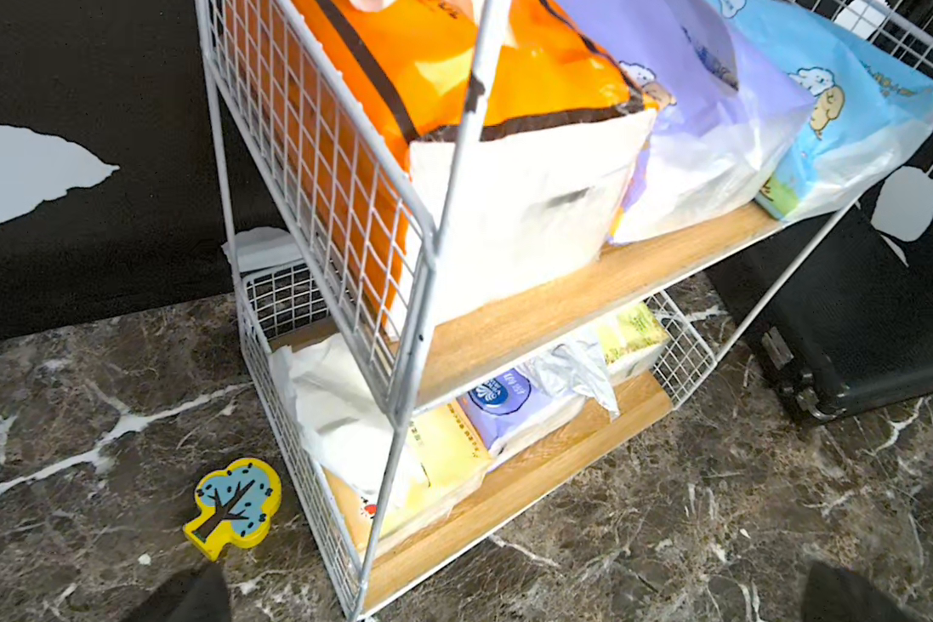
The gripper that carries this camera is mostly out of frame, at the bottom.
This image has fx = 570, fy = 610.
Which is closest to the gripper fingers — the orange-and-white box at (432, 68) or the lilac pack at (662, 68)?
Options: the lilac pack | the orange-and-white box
the orange-and-white box
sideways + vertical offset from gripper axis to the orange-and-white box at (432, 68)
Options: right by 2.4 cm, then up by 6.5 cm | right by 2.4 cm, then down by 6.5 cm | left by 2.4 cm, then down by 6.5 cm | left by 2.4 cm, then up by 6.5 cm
left by 2.4 cm, then up by 6.5 cm
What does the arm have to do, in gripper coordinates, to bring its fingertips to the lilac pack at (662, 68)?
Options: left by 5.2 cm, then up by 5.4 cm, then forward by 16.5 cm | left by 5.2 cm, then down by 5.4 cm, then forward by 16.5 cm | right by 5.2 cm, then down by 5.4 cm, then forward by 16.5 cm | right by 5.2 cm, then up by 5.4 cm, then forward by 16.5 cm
right by 5.2 cm, then up by 5.4 cm, then forward by 16.5 cm
